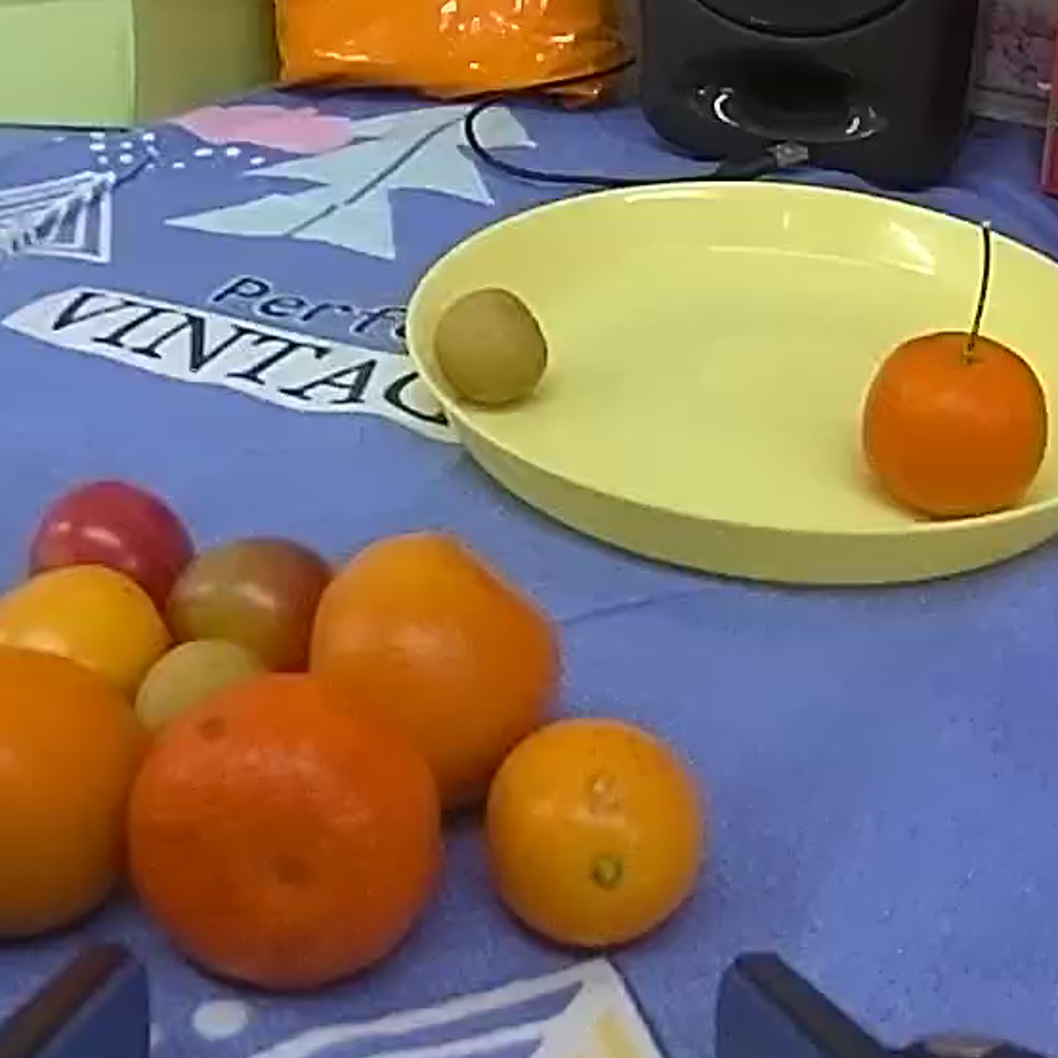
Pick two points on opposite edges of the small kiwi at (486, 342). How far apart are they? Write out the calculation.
Physical size ≈ 2.8 cm
Edge pixels: (463, 296), (516, 402)
Size in pixels = √((516 − 463)² + (402 − 296)²) = 119 px
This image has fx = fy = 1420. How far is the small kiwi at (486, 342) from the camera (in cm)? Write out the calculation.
Distance = focal length × physical size / size in pixels = 1420 × 2.8 / 119 = 33.4 cm
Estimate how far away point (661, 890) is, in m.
0.187
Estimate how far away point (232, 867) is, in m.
0.177
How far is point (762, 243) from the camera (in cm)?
40.4
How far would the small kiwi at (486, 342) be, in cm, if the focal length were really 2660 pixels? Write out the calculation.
Distance = focal length × physical size / size in pixels = 2660 × 2.8 / 119 = 62.6 cm
